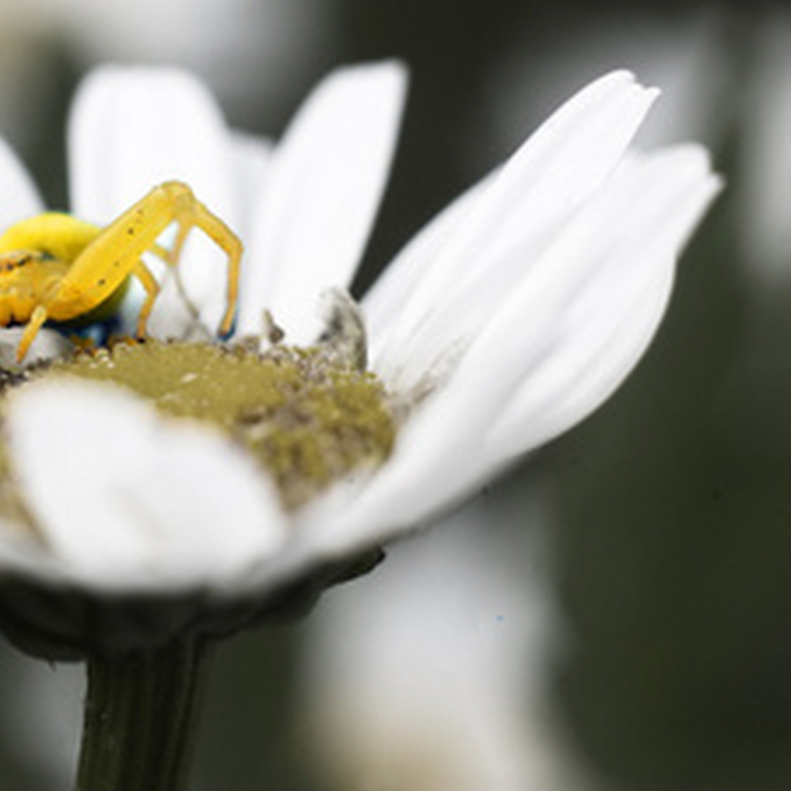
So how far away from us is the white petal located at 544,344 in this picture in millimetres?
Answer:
98 millimetres
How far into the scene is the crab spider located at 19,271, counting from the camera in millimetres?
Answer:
120 millimetres
